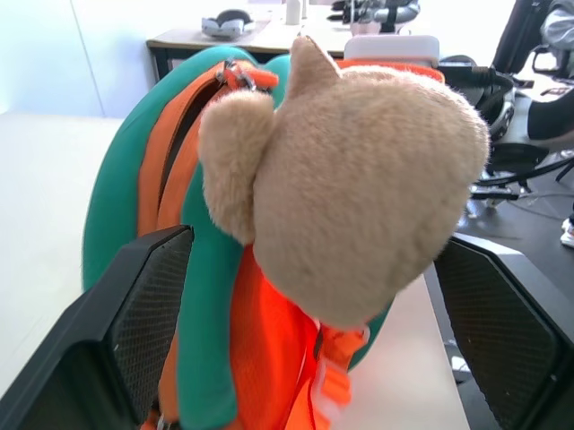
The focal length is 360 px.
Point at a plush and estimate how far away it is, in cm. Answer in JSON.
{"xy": [343, 183], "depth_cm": 7.9}
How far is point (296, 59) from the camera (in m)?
0.10
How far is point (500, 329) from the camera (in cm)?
7.1
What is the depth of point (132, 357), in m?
0.07
